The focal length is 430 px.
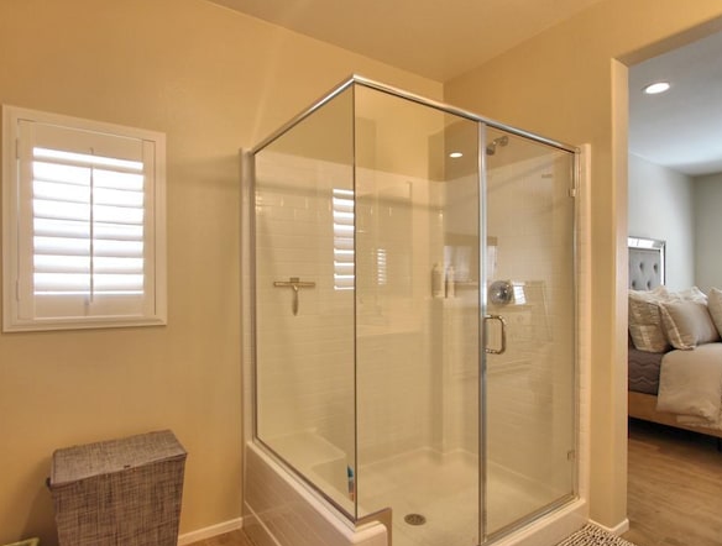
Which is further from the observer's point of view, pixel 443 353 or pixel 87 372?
pixel 443 353

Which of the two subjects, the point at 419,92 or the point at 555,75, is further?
the point at 419,92

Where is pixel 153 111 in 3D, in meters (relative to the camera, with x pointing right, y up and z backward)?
(-0.95, 0.74, -1.96)

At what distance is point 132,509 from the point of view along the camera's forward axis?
61.7 inches

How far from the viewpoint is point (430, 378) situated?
265 cm

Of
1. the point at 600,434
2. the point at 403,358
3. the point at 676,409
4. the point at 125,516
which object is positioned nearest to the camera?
the point at 125,516

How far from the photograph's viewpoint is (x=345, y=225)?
2019mm

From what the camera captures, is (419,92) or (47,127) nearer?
(47,127)

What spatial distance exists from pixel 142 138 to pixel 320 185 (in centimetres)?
83

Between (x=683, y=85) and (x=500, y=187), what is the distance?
6.16 feet

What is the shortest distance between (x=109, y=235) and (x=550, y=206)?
2.14 m

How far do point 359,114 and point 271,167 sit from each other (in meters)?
0.55

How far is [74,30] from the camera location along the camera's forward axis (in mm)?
1795

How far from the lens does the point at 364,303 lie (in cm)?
216

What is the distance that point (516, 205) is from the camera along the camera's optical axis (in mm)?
2356

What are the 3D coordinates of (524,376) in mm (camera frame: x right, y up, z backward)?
(889, -561, -2338)

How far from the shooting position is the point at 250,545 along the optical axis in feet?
6.56

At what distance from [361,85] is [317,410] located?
1.56m

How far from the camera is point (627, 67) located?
7.02 ft

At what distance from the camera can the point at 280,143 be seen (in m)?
2.09

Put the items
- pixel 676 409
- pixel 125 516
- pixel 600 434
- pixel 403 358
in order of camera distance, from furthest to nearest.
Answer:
pixel 676 409, pixel 403 358, pixel 600 434, pixel 125 516

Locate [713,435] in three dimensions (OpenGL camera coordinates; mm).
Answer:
(2419, -1116, -2970)

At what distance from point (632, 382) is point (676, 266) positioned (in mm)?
2471
